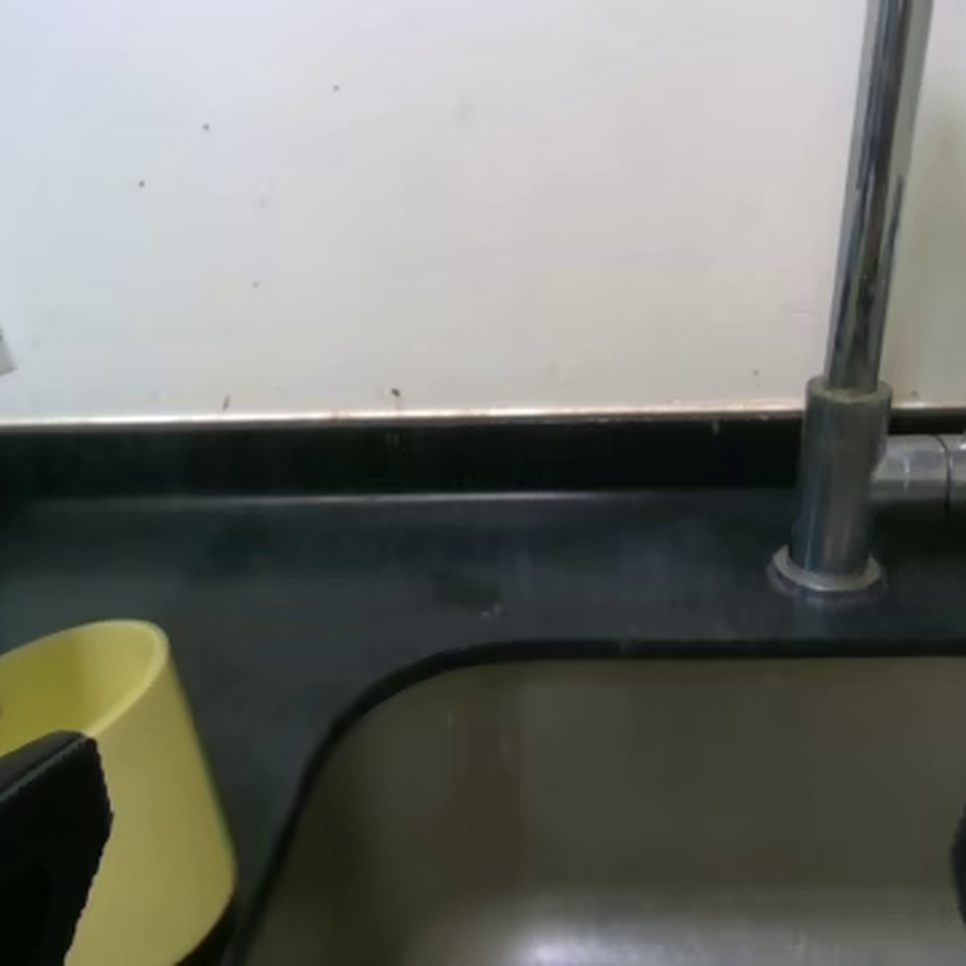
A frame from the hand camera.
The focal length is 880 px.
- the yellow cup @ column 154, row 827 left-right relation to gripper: Left.
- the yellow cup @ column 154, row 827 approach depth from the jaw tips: 8 centimeters.
